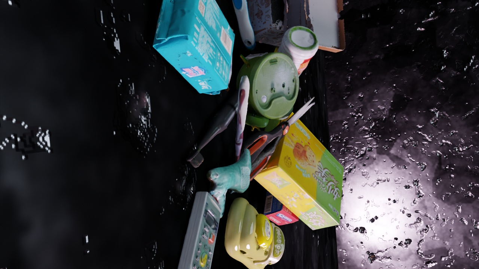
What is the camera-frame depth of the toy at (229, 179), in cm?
49.9
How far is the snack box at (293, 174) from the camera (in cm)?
72.1
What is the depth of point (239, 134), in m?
0.520
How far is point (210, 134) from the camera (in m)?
0.481
